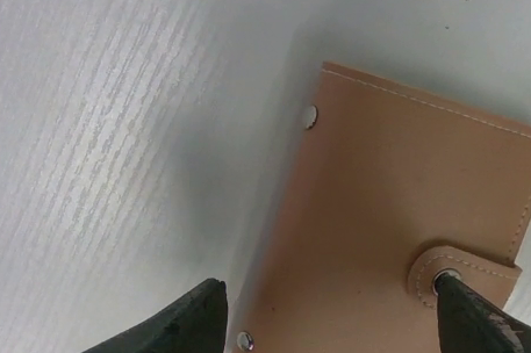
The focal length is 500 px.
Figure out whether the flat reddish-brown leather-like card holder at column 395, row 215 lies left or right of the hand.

right

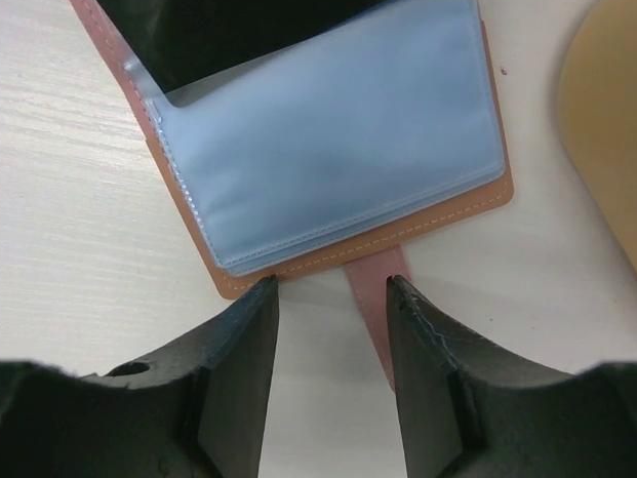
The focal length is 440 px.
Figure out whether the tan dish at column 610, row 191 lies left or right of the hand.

right

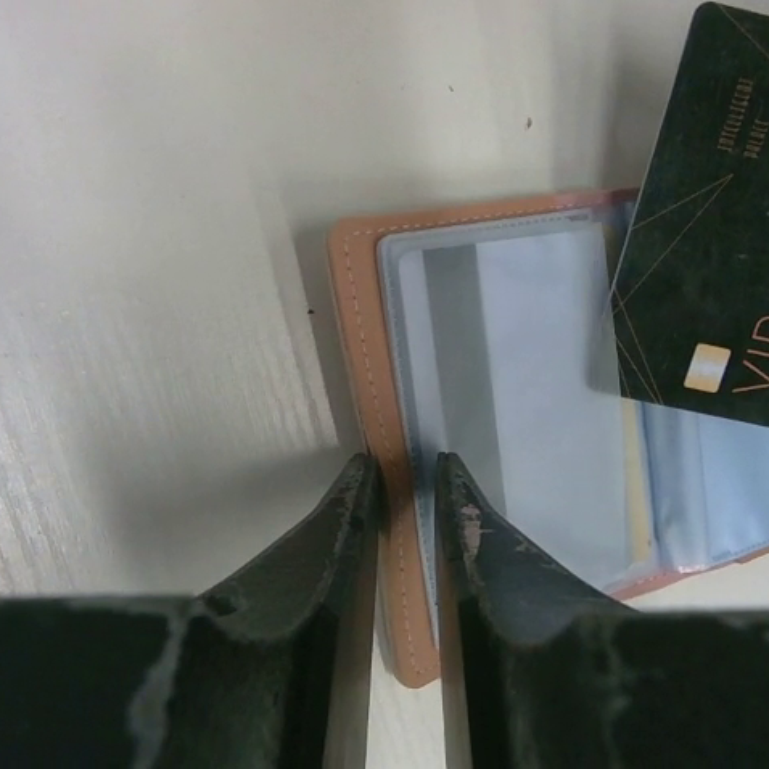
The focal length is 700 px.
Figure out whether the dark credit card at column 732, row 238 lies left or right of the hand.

right

